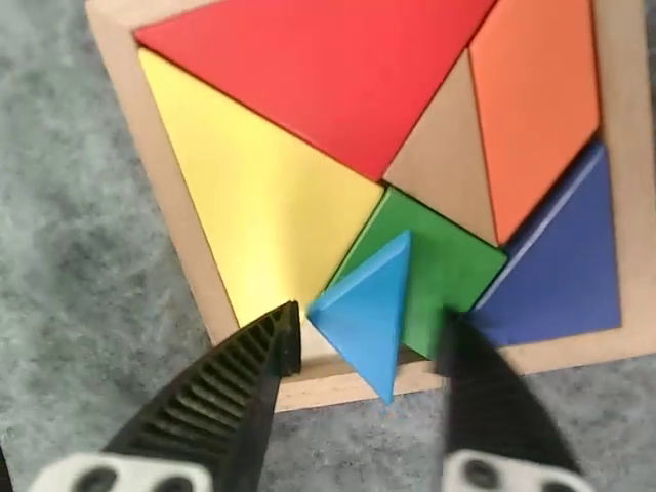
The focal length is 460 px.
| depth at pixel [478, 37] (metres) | 0.106 |
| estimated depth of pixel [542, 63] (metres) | 0.105 |
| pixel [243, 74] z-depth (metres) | 0.115 |
